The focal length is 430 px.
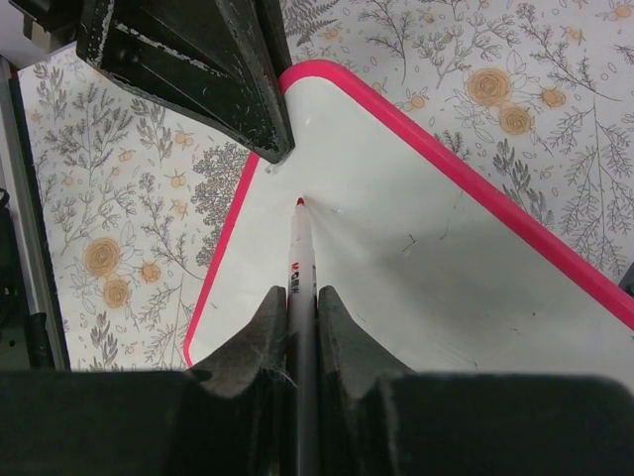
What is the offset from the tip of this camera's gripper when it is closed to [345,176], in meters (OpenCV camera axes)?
(0.016, -0.045, 0.026)

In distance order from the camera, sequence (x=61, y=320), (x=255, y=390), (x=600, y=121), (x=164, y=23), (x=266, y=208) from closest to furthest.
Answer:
(x=255, y=390) → (x=164, y=23) → (x=266, y=208) → (x=600, y=121) → (x=61, y=320)

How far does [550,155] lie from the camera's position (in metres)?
0.378

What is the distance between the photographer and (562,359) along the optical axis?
149 mm

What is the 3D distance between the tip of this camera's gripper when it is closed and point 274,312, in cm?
3.6

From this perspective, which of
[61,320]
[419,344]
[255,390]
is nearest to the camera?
[255,390]

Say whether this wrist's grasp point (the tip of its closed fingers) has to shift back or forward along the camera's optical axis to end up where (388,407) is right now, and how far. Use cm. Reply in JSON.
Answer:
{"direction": "back", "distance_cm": 11.3}

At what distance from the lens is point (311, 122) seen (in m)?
0.175

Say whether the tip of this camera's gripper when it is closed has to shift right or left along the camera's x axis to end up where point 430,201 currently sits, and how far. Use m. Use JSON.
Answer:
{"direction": "right", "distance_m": 0.046}

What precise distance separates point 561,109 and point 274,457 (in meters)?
0.409

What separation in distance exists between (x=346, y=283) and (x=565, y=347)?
3.51 inches

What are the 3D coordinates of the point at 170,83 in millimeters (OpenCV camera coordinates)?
(-59, -63, 173)

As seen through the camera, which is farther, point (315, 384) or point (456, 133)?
point (456, 133)

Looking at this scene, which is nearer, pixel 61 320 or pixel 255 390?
pixel 255 390

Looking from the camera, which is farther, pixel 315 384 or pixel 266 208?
pixel 266 208

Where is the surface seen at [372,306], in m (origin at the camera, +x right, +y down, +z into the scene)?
(0.025, 0.031, 0.194)

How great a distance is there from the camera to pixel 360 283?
19.3 cm

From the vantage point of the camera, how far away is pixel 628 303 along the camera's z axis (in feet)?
0.436

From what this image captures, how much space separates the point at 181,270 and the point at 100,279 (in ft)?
0.280

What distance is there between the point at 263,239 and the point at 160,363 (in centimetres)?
22.6

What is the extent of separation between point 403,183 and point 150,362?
0.321 metres

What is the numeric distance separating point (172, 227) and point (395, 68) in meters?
0.266

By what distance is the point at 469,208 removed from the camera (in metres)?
0.148

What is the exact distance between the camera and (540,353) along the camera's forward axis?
154 millimetres

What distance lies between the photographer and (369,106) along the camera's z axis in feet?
0.508

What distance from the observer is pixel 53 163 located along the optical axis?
452mm

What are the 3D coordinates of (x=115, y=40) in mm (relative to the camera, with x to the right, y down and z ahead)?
(-75, -73, 156)
